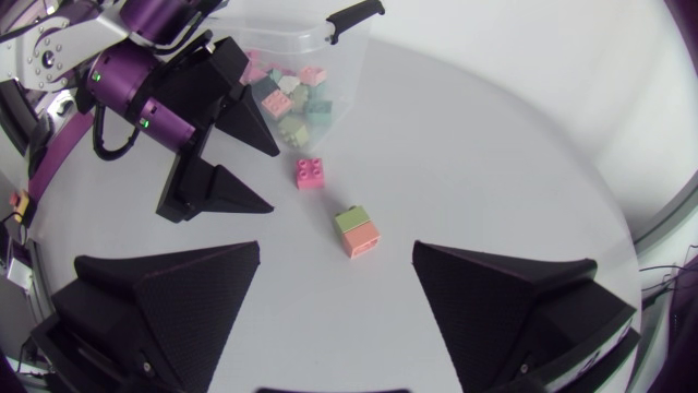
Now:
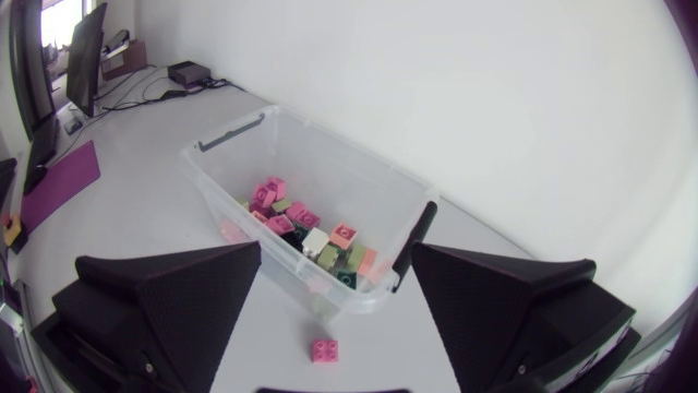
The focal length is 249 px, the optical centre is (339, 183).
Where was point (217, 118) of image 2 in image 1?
hidden
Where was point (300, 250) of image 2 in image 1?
[275, 88]
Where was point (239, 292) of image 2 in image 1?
on the gripper
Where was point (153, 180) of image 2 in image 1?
hidden
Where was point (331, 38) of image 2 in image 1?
out of view
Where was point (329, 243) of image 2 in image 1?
[304, 84]
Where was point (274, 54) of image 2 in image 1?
out of view
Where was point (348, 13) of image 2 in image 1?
out of view
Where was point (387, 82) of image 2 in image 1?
out of view
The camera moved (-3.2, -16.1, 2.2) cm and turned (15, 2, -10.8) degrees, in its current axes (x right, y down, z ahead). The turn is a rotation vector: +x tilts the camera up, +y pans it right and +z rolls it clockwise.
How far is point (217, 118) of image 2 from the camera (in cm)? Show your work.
In image 1: hidden, so can't triangulate
Estimated depth: about 64.9 cm
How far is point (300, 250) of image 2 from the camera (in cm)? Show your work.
In image 1: (275, 88)
Lens distortion: too large to triangulate
Estimated depth: about 34.4 cm
